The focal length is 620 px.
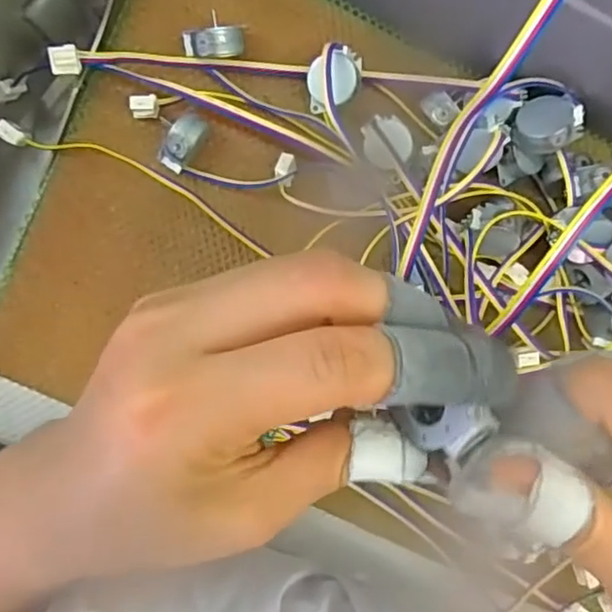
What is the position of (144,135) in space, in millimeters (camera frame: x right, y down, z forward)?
(-80, -84, 307)

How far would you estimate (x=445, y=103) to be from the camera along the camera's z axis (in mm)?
295

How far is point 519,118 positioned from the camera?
28.5cm

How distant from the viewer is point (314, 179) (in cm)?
32.1

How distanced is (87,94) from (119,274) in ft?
0.293

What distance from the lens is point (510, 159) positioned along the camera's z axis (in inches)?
11.82

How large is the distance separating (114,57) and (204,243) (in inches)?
3.81

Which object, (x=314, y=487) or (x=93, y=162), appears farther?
(x=93, y=162)

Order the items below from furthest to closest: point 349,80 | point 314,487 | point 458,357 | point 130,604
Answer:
point 349,80
point 130,604
point 314,487
point 458,357

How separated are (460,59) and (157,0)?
15.2 centimetres

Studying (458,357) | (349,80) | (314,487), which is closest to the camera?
(458,357)

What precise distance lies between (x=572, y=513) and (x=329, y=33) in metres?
0.249

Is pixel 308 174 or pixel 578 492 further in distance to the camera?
pixel 308 174

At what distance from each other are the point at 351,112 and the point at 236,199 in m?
0.072

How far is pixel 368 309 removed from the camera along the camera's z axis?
146 millimetres

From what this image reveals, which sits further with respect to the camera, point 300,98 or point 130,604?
point 300,98

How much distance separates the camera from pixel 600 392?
5.84 inches

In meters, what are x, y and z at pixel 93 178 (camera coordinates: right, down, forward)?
(-0.105, -0.062, 0.305)

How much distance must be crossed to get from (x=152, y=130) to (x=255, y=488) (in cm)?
21.1

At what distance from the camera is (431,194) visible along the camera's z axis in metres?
0.223

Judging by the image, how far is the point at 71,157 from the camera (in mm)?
302

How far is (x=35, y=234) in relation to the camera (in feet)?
1.008

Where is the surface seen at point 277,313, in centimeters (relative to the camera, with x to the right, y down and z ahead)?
(-0.7, 0.2, 14.2)
